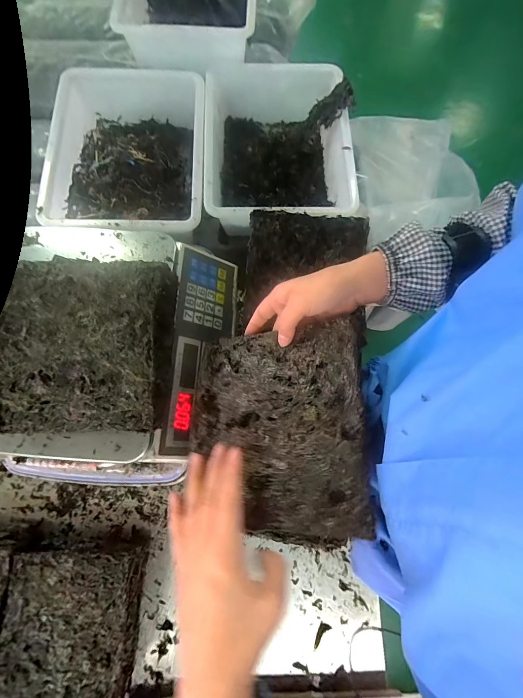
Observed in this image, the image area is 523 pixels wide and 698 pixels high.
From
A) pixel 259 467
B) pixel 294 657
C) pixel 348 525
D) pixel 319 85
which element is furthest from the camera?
pixel 319 85

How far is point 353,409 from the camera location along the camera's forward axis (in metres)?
0.298

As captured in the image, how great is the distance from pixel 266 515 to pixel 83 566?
1.319ft

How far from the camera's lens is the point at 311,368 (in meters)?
0.323

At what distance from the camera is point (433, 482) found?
205 mm

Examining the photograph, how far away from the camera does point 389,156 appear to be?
1.159 meters

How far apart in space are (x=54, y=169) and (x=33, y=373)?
0.443m

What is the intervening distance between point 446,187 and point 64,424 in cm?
148.8

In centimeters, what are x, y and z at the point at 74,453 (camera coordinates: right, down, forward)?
(-22.6, 12.6, 38.9)

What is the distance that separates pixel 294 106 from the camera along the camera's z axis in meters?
0.713

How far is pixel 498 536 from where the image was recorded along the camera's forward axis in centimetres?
15.2

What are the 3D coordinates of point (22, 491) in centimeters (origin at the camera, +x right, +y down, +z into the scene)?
(-45.5, 27.0, 61.3)

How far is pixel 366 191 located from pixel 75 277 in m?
1.121

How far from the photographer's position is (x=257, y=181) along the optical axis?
67.9cm

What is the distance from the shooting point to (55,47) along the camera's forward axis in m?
0.736

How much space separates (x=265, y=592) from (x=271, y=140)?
0.800 metres

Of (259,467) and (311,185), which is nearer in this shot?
(259,467)

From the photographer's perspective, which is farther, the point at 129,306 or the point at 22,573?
the point at 22,573

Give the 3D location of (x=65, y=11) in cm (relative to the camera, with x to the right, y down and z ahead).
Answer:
(-48.8, -83.7, 80.0)

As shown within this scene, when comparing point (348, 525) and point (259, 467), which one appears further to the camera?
point (259, 467)

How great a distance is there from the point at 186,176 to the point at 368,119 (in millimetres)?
830

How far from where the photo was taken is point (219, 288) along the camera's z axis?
531 mm

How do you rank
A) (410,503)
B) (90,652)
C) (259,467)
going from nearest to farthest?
(410,503)
(259,467)
(90,652)
